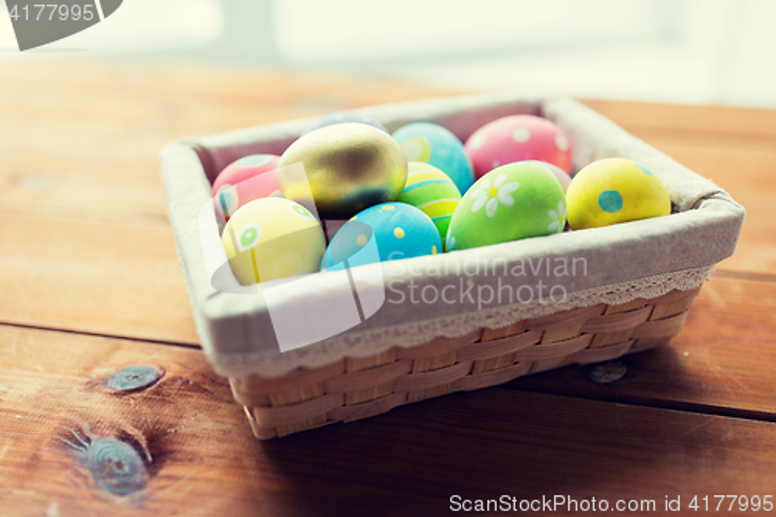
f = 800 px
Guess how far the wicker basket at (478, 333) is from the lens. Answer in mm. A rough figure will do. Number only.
329
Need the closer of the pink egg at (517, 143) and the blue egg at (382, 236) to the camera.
blue egg
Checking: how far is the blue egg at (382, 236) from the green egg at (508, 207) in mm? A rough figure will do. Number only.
55
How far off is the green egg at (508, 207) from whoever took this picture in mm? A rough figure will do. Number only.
340
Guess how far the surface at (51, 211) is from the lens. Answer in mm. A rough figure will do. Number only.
489
